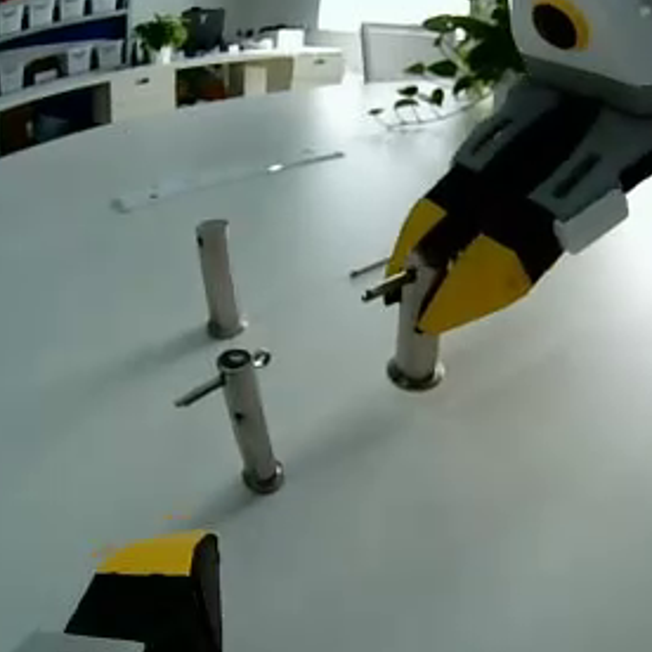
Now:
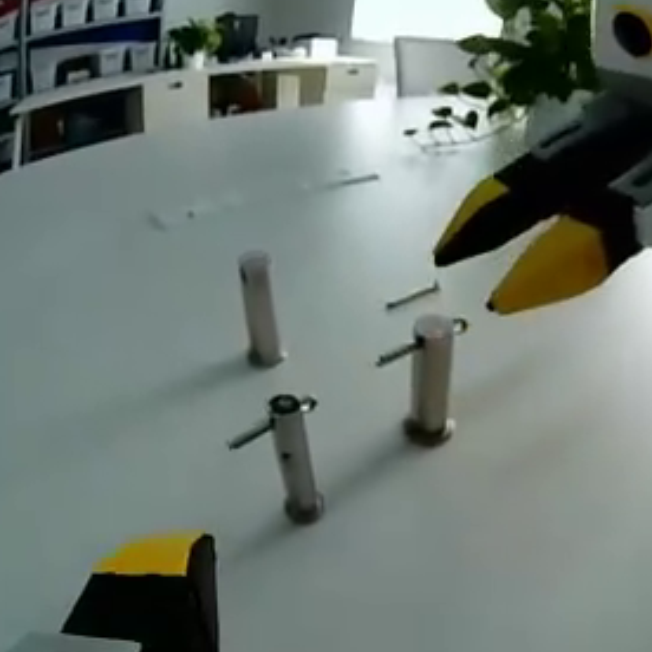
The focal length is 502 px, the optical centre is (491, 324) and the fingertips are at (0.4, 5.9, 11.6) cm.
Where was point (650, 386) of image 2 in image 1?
[619, 355]
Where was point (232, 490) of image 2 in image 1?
[194, 462]
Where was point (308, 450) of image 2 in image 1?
[262, 411]
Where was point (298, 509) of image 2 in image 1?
[257, 478]
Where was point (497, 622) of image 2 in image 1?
[475, 596]
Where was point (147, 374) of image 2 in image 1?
[109, 349]
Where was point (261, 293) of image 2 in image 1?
[219, 259]
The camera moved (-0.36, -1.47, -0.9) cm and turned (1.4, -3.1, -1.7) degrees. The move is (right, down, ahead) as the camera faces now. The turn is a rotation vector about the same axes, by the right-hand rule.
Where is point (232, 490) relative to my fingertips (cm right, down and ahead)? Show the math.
In image 1: (194, 462)
Lens distortion: too large to triangulate
Depth by eye ≈ 20.3 cm
Right of the camera ≈ -12.1 cm
Down from the camera ≈ 7.8 cm
Offset = (right, down, depth) - fingertips = (-12.1, 7.8, 20.3) - (0.4, 5.9, 11.6) = (-12.5, 1.9, 8.7) cm
Between the fingers? no
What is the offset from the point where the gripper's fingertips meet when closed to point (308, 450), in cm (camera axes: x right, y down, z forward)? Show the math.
In image 1: (262, 411)
Lens distortion: noticeable, but triangulation still works here
With the camera's turn undone = (262, 411) rotated by (-1.4, 3.1, 1.7) degrees = (291, 415)
Parallax in y = 415 - 450 = -35 px
Pixels from centre = 415 - 324 = 91 px
Depth = (focal length · move down - pixels from centre · move ahead) / parallax = (502 · (-1.47) - 91 · (-0.9)) / (-35) = (-737.94 - (-81.9)) / (-35) = -656.04 / (-35) = 18.7 cm
Right of the camera ≈ -7.3 cm
Down from the camera ≈ 5.0 cm
Offset = (right, down, depth) - fingertips = (-7.3, 5.0, 18.7) - (0.4, 5.9, 11.6) = (-7.7, -0.9, 7.1) cm
Between the fingers? no
